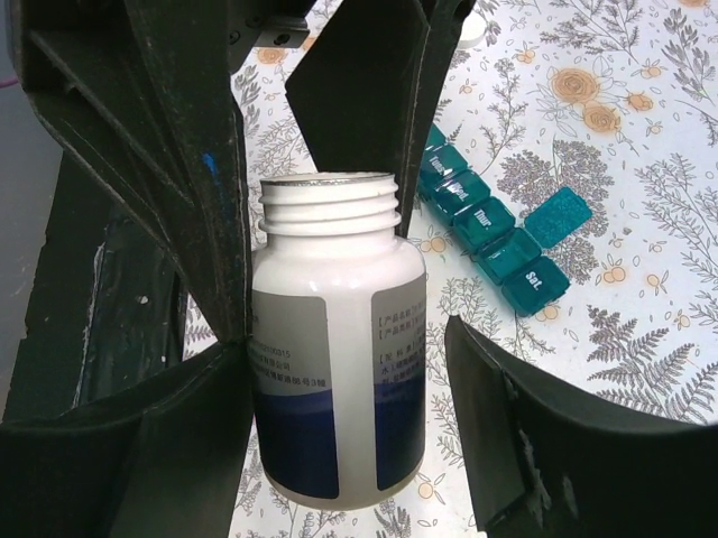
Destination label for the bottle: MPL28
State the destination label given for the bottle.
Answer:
MPL28
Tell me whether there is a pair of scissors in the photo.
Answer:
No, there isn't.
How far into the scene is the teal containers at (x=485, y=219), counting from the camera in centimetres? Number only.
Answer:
31.9
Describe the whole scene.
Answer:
A black gripper is positioned around a white plastic bottle with a grey and blue label printed with Chinese characters. Behind it, a teal organizer with day-of-the-week lids, one of them open, lies on a white surface patterned with flowers and leafy sprigs. A dark edge and a grey area are visible on the left.
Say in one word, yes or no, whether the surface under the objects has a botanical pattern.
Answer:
Yes
